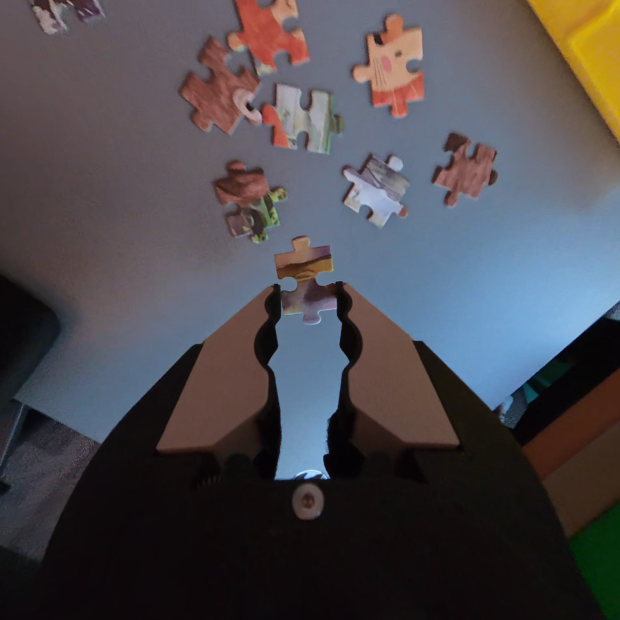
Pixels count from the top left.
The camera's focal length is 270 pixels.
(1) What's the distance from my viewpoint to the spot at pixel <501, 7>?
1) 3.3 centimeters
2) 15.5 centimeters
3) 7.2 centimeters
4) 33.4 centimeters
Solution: 2)
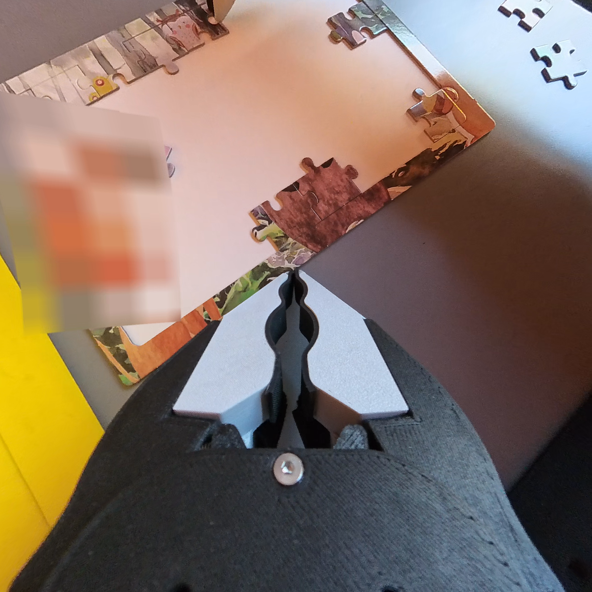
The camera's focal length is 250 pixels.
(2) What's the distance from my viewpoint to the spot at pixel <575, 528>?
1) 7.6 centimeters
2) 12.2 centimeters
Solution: 2)
